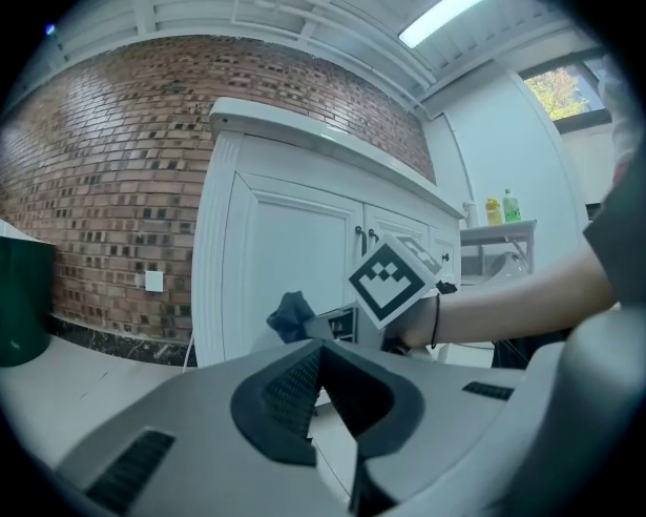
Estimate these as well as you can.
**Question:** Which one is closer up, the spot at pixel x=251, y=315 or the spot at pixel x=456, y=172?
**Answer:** the spot at pixel x=251, y=315

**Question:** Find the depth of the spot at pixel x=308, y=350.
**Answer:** 8.9 centimeters

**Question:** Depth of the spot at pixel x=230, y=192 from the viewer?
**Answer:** 26.3 centimeters

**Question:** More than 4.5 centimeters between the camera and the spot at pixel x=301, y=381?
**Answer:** yes

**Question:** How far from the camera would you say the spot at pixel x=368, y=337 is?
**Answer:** 15.0 centimeters

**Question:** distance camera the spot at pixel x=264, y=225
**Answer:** 29.5 centimeters

